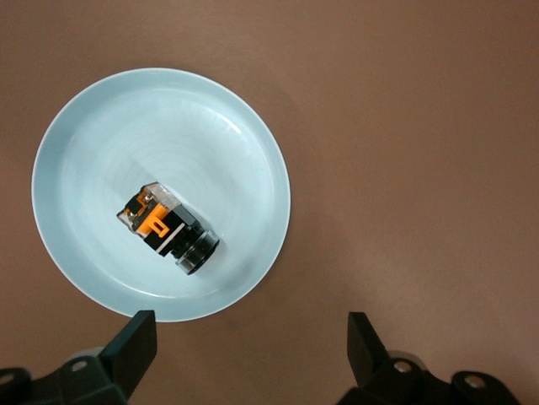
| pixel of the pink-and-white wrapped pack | can't see any pink-and-white wrapped pack |
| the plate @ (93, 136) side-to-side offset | 4.8in left |
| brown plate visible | NO |
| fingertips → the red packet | not in frame |
